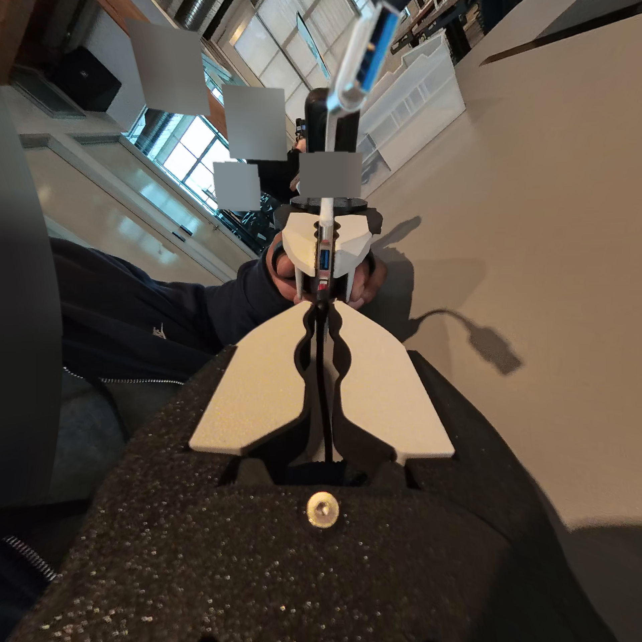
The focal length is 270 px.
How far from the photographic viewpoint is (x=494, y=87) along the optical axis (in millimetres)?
397

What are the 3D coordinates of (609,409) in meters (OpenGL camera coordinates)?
(0.123, -0.038, -0.115)

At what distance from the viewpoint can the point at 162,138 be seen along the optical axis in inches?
166.37

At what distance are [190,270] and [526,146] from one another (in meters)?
3.33

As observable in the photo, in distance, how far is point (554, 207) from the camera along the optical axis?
0.643ft

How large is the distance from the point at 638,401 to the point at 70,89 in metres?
4.94

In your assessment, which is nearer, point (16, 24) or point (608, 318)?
point (608, 318)

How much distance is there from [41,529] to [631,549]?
30.5 centimetres

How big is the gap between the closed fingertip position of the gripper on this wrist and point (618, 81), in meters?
0.33

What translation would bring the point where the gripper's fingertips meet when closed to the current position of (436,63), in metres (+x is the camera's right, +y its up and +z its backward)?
(0.161, 0.351, -0.231)

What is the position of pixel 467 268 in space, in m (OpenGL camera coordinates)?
(0.119, 0.043, -0.219)

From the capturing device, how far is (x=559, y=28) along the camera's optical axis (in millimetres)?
360

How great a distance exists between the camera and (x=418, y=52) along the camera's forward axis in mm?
455

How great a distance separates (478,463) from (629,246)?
17.3 cm

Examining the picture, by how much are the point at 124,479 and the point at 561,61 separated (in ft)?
1.72

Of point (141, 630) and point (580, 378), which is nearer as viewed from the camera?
point (141, 630)

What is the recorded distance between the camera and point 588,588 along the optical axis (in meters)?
0.09

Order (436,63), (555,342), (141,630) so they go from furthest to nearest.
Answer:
(436,63)
(555,342)
(141,630)

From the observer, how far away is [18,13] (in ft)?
6.95

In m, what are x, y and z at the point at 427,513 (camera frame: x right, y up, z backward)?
(0.020, -0.036, -0.050)

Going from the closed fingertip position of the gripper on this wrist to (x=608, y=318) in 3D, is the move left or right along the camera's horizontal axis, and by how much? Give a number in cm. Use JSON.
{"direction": "right", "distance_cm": 14.2}

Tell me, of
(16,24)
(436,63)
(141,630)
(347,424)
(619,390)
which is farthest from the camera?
(16,24)

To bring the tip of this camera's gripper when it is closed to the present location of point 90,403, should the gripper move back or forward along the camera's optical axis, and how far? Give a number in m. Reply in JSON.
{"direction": "forward", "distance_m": 0.089}

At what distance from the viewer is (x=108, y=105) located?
136.32 inches

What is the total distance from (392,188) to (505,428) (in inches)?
15.94

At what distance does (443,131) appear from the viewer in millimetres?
433

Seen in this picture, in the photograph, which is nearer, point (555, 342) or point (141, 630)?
point (141, 630)
